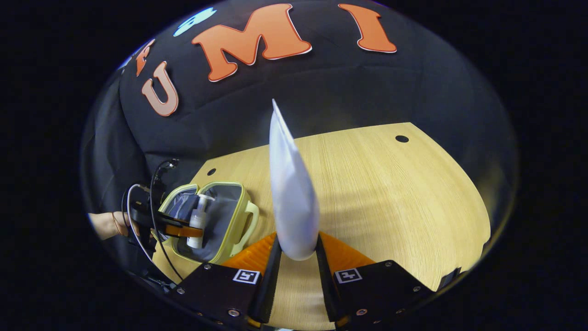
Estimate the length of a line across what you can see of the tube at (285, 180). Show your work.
Physical span ≈ 3.0 cm
Endpoints: (270, 182), (310, 177)
Span in pixels = √((310 - 270)² + (182 - 177)²) = 40 px
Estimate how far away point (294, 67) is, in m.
0.363
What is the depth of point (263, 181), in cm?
49.0
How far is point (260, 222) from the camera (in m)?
0.360
